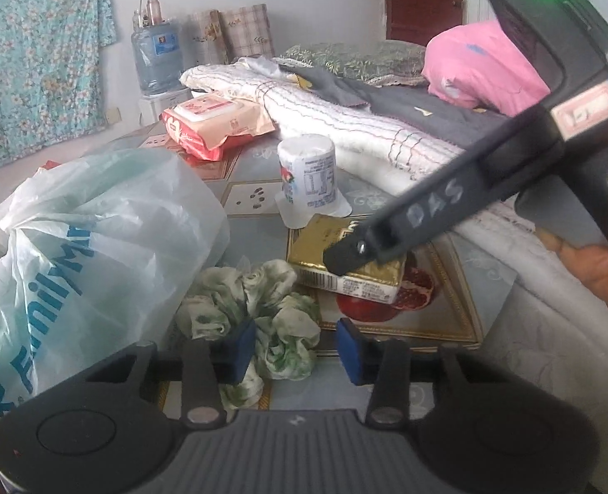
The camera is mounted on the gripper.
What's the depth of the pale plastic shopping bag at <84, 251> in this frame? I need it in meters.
0.137
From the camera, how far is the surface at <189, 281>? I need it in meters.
0.162
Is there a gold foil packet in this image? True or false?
True
